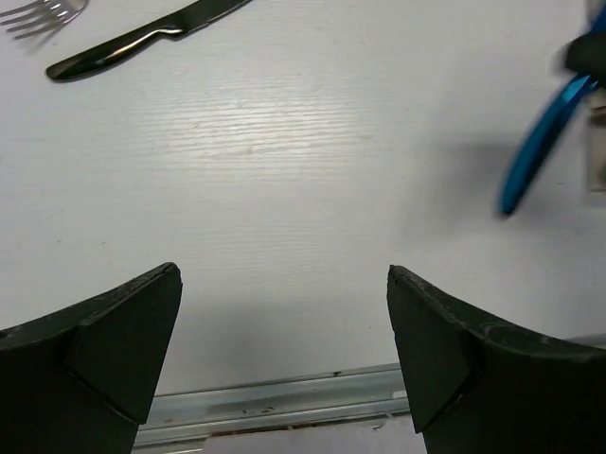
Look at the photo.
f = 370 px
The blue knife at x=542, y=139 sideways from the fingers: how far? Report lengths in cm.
14.6 cm right
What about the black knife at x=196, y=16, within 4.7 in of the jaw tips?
no
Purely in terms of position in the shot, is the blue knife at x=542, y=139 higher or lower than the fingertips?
higher
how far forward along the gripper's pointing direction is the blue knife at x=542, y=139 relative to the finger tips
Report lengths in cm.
around 9.3 cm
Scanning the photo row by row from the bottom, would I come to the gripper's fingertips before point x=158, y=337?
no
